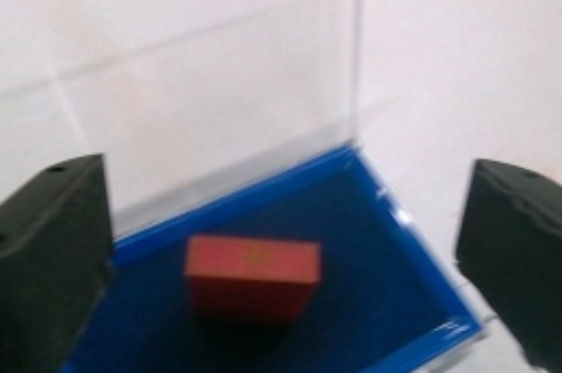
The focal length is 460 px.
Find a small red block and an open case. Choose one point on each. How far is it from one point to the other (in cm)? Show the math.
Small red block: pixel (253, 278), depth ≈ 11.6 cm
Open case: pixel (397, 291), depth ≈ 15.7 cm
Difference in the image plane ≈ 5.0 cm
Depth difference = 15.7 - 11.6 = 4.1 cm
Straight-line distance = √(difference in the image plane² + depth difference²) = √(5.0² + 4.1²) = 6.5 cm
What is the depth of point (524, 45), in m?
0.236
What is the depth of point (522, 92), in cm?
22.2
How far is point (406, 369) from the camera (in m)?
0.145
